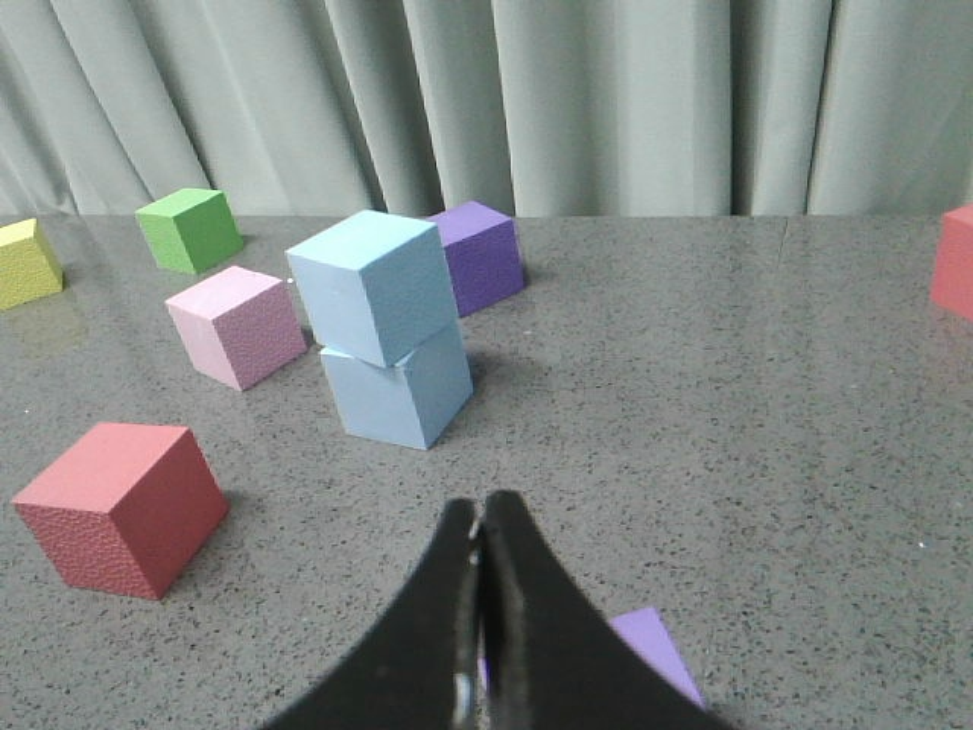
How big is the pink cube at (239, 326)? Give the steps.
True size ≈ 8.3 cm
Endpoints: (188, 352), (290, 301)
Size in the image = sqrt((290 - 188)^2 + (352 - 301)^2) = 114 px
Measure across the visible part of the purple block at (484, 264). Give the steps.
True size ≈ 8.0 cm
Endpoints: (465, 203), (496, 300)
Size in the image = sqrt((496 - 465)^2 + (300 - 203)^2) = 102 px
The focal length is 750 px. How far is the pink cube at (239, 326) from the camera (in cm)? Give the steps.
Distance from the camera = focal length * true size / size in the image = 750 * 8.3 / 114 = 54.6 cm
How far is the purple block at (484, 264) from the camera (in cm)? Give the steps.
Distance from the camera = focal length * true size / size in the image = 750 * 8.0 / 102 = 58.8 cm
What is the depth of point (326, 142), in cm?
74.9
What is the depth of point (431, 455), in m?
0.43
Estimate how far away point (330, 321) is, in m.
0.41
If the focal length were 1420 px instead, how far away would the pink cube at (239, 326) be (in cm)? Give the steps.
Distance from the camera = focal length * true size / size in the image = 1420 * 8.3 / 114 = 103.4 cm
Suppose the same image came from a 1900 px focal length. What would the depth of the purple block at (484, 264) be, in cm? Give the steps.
Distance from the camera = focal length * true size / size in the image = 1900 * 8.0 / 102 = 149.0 cm
